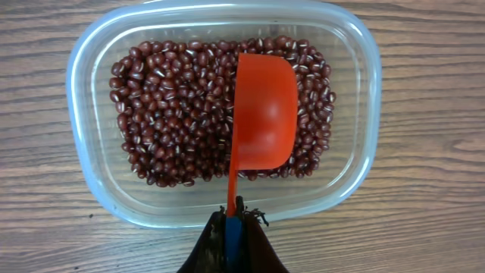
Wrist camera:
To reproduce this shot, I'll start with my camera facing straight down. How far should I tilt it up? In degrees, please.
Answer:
15
